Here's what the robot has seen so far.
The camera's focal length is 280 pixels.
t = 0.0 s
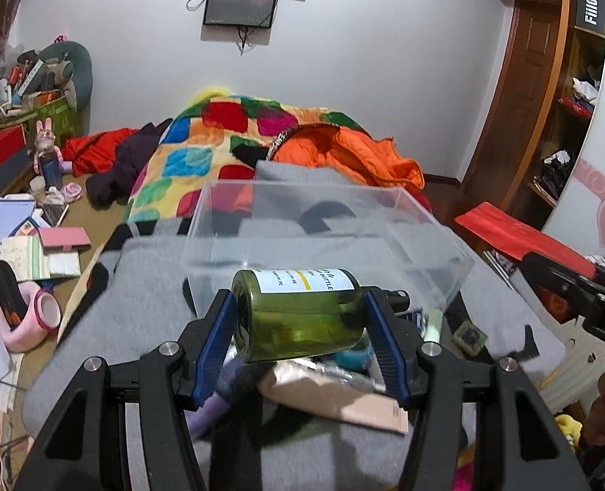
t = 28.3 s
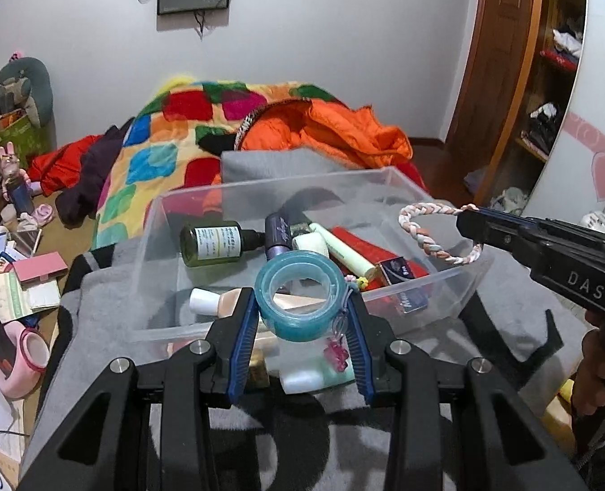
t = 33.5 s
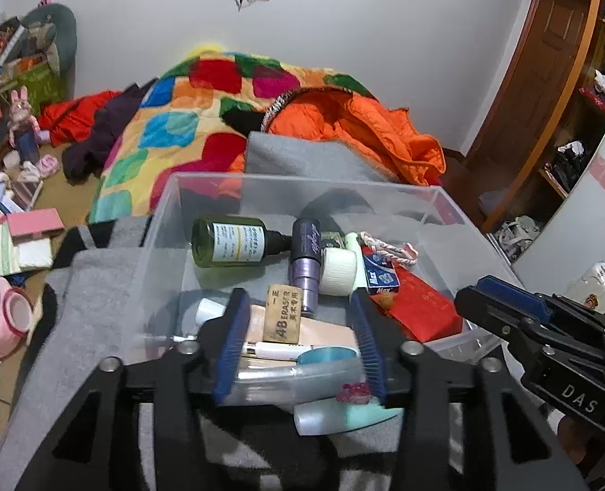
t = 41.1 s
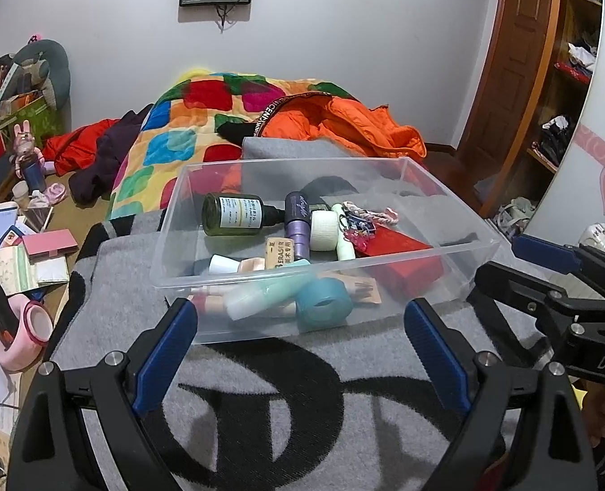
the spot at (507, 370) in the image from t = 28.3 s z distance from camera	7.0 inches.
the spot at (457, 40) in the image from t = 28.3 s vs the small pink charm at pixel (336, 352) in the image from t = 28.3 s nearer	The small pink charm at pixel (336, 352) in the image from t = 28.3 s.
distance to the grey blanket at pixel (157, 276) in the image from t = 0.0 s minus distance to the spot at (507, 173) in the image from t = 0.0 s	-55.5 inches.
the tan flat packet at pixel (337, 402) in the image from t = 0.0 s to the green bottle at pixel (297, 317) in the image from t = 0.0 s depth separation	2.9 inches.
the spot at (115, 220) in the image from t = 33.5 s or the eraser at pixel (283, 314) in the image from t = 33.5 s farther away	The spot at (115, 220) in the image from t = 33.5 s.
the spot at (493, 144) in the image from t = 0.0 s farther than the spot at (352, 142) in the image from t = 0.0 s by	47.6 inches.
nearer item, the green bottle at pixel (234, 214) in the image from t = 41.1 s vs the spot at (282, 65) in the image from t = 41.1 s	The green bottle at pixel (234, 214) in the image from t = 41.1 s.
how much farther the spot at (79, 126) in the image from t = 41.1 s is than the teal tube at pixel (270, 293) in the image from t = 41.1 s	43.1 inches.
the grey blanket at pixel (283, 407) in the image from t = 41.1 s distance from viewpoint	6.1 inches.
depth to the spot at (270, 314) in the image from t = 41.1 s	6.9 inches.
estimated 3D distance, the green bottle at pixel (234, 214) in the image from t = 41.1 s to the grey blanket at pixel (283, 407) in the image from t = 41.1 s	6.6 inches.
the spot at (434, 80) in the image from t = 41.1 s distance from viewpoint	67.5 inches.
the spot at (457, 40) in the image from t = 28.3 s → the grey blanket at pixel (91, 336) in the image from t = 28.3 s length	104.8 inches.
